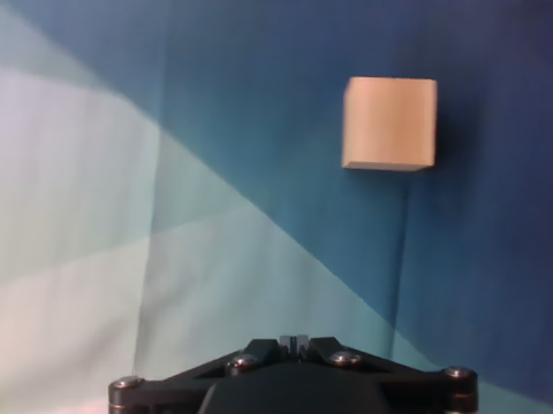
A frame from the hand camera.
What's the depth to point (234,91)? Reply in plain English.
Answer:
It's 43.3 centimeters away.
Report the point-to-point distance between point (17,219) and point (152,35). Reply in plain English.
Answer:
roughly 18.7 centimeters
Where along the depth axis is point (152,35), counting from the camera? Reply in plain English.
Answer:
I'd estimate 43.6 centimeters.
